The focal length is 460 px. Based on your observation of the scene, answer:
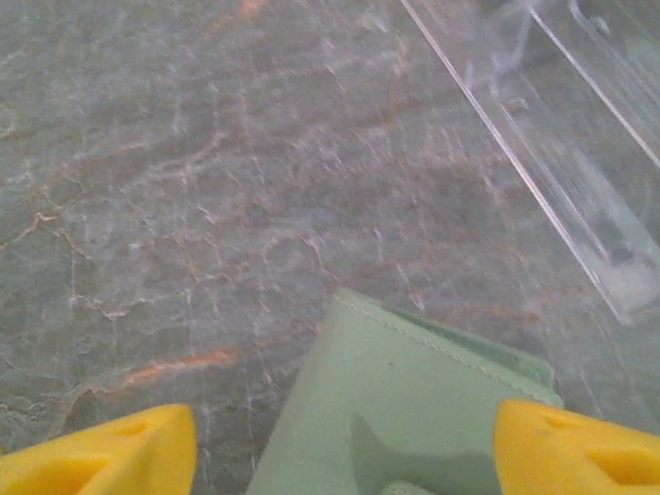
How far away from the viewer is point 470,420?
5.25 inches

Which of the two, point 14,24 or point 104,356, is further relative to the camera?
point 14,24

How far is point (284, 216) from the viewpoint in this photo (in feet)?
0.614

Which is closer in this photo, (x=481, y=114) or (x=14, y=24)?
(x=481, y=114)

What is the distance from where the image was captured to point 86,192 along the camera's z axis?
228 millimetres

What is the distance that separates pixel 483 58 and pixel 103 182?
7.18 inches

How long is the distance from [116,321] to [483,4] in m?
0.203

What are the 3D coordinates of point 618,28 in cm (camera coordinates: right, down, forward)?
(10.1, -7.6, 15.7)

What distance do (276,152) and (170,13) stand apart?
0.113 metres

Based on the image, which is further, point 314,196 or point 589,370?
point 314,196

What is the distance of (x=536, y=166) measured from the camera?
158 mm

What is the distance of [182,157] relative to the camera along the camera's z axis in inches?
8.42

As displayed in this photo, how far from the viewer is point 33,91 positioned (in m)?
0.264

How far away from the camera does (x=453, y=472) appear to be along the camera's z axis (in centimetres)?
13.1

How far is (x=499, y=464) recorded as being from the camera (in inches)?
3.57

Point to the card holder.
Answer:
(407, 407)

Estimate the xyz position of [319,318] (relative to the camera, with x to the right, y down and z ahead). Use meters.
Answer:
(-0.004, 0.026, 0.170)

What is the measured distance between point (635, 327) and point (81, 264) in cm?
22.5
